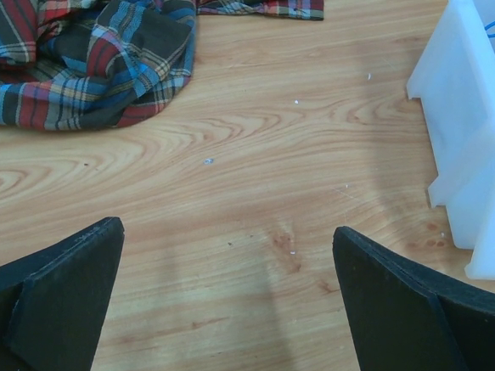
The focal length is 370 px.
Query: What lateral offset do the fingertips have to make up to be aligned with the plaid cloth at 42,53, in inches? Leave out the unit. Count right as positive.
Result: -6
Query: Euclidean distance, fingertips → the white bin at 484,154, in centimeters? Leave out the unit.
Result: 13
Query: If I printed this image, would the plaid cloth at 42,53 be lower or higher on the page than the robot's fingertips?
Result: higher
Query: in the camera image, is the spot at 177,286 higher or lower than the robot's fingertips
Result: lower
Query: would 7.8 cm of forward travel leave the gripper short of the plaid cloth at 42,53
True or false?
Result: true
